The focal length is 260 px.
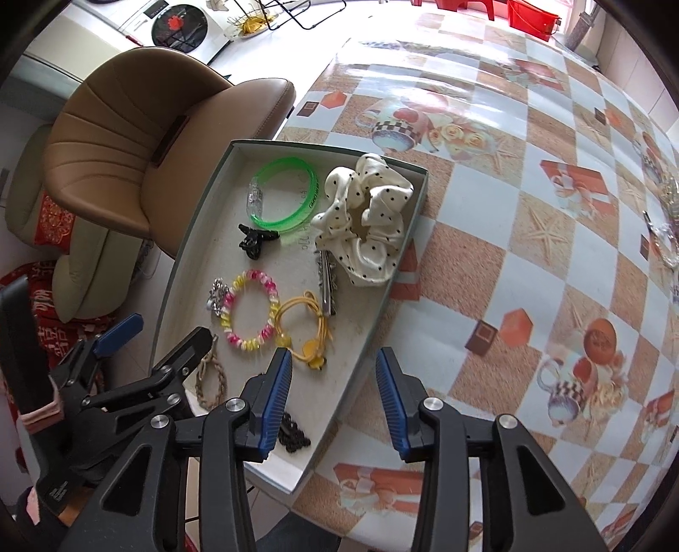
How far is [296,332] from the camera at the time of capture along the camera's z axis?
0.22 meters

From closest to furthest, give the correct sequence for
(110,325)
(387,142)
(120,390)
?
(120,390) → (387,142) → (110,325)

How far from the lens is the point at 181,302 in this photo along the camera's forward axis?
0.26m

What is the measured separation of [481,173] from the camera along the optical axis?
0.629 ft

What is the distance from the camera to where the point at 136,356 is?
43.52 inches

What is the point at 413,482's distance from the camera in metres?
0.18

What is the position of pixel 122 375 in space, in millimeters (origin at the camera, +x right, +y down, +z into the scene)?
(-1297, 524, 1158)

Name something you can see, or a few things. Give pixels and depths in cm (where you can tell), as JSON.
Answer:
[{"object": "pink-yellow bead bracelet", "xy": [251, 310]}, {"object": "dotted white scrunchie", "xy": [364, 212], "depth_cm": 18.4}, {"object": "silver chain", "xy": [216, 295]}, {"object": "green bangle", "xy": [284, 193]}, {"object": "patterned tablecloth", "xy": [530, 212], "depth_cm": 17.4}, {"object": "shallow grey tray", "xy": [193, 238], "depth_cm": 24.9}]

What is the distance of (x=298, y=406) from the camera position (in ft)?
0.70

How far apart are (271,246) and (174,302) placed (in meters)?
0.13

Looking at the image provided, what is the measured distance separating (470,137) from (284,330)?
0.26m

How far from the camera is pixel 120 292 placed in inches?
40.06

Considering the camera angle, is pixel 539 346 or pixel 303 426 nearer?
pixel 539 346

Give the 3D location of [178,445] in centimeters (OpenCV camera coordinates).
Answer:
(-5.1, 5.1, 6.3)

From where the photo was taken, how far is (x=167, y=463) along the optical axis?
5.2cm

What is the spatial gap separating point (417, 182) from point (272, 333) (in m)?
0.18

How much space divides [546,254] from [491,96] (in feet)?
0.61

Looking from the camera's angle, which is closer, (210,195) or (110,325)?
(210,195)
